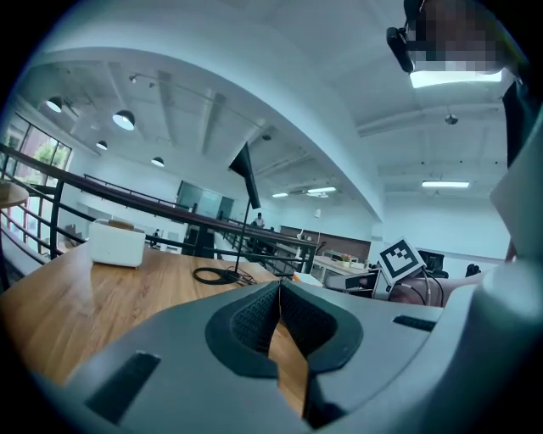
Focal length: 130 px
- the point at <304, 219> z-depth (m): 5.824
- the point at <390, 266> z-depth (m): 0.171
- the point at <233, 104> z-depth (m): 2.389
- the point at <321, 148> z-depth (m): 1.498
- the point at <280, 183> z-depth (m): 6.260
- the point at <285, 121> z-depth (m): 1.194
